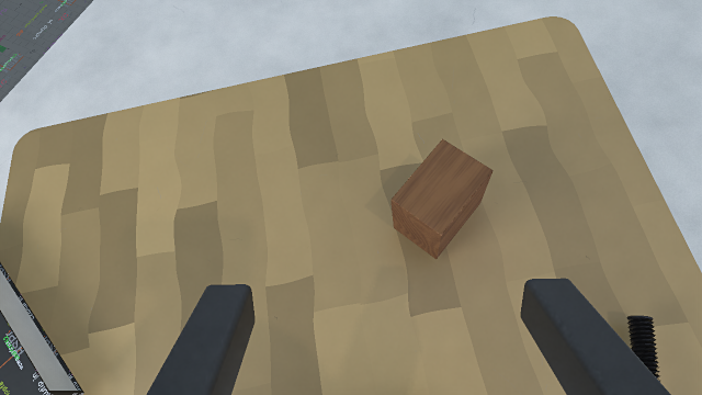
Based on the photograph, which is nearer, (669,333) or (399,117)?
(669,333)

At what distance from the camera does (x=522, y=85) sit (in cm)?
31.0

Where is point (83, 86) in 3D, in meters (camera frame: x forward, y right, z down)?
(0.362, -0.221, -0.092)

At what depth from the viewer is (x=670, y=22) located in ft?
1.04

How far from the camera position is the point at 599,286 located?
0.823 ft

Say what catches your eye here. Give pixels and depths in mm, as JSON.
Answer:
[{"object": "block", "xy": [439, 198], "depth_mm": 233}]

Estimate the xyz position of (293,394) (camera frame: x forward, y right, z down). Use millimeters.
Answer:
(249, -33, 112)

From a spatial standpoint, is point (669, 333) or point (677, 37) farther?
point (677, 37)

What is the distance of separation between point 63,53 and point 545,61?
1.301ft

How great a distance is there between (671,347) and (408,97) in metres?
0.22

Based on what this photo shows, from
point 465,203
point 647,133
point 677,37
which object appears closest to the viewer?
point 465,203

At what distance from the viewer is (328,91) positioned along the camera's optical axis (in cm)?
32.9

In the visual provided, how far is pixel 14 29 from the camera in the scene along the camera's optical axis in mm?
1457

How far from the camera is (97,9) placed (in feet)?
1.30

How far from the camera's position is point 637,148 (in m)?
0.28

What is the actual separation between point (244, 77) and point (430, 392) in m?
0.26

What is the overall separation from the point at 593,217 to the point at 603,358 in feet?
0.63

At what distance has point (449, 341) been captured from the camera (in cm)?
24.9
